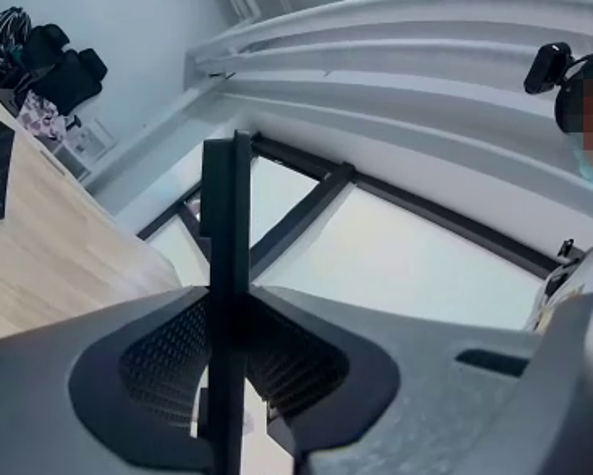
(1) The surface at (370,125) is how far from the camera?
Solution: ~1.16 m
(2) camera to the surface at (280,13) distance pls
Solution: ~2.00 m
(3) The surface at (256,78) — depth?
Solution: ~1.70 m
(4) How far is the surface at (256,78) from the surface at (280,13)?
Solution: ~1.20 m
